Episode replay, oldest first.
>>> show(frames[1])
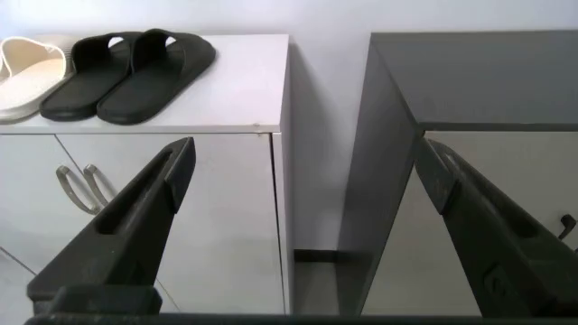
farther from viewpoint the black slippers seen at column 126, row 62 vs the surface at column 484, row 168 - the black slippers seen at column 126, row 62
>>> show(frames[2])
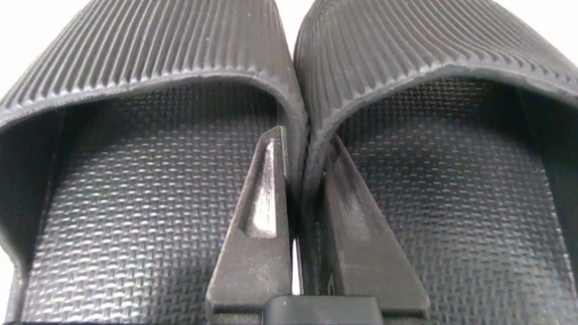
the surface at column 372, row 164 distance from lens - 15.3 cm
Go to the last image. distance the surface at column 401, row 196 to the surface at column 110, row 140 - 12.9 cm
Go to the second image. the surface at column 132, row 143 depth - 14.4 cm
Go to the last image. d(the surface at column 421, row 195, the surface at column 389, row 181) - 1.5 cm
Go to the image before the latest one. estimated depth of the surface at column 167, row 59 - 40.8 cm
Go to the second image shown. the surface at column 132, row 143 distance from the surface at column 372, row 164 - 10.9 cm
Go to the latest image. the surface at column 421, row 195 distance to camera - 14.6 cm
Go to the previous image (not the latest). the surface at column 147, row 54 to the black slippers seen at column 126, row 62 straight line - 3.6 cm
